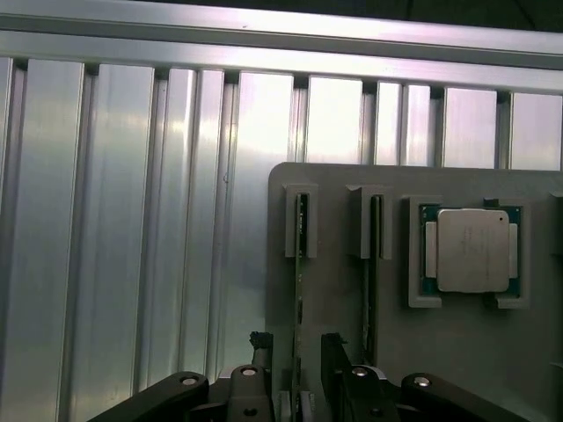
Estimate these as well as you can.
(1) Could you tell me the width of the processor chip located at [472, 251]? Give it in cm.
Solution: 3.8
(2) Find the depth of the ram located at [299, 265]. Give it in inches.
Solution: 7.1
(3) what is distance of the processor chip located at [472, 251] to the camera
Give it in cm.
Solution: 17.5
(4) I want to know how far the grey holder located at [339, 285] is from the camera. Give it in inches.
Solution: 7.3
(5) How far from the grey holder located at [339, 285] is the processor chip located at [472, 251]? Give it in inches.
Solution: 2.8
